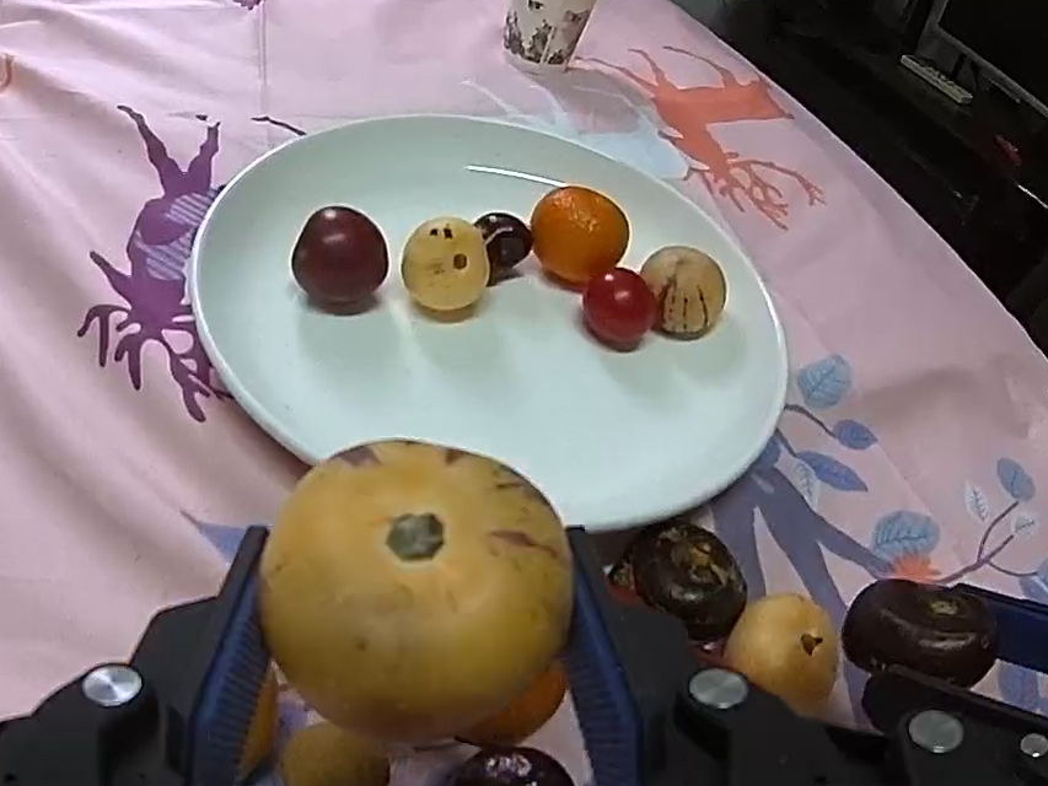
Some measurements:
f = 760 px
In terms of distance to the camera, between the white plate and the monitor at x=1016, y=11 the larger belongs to the monitor.
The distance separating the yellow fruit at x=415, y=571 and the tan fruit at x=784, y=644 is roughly 0.17 m.
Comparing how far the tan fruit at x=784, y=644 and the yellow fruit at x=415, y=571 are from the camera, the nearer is the yellow fruit.
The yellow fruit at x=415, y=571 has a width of 0.04 m.
